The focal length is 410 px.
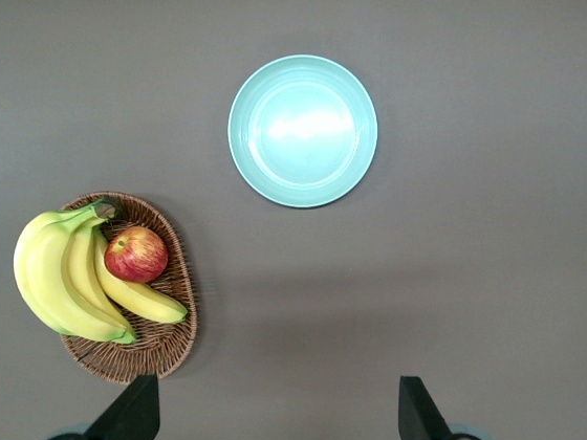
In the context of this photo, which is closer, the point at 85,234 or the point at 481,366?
the point at 85,234

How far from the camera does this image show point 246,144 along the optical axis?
557 millimetres

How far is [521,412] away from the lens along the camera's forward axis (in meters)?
0.571

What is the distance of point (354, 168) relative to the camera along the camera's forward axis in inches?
21.52

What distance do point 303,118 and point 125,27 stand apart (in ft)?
0.903

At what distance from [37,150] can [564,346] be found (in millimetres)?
806

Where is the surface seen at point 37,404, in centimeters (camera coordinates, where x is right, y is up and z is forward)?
(-39.7, -28.7, 62.9)

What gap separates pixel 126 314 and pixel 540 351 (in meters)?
0.601

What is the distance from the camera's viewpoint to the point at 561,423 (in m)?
0.567

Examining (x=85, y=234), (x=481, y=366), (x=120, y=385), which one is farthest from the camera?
(x=120, y=385)

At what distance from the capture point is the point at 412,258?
56.5 cm

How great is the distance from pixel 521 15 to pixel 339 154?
0.980 feet

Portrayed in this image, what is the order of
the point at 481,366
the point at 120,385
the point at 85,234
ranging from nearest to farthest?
the point at 85,234
the point at 481,366
the point at 120,385

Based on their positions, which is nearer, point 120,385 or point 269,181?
point 269,181

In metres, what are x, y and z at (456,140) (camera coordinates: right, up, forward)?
(0.222, 0.108, 0.547)

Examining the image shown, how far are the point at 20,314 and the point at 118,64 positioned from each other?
400 millimetres

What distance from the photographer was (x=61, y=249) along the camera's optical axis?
509 mm

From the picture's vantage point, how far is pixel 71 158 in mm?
590

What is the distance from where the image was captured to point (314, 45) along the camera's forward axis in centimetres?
55.0

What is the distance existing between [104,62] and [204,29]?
148 millimetres

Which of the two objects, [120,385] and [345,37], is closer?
[345,37]

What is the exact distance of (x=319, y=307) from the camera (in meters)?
0.582

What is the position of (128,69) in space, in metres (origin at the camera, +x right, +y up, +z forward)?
(-0.228, 0.208, 0.572)
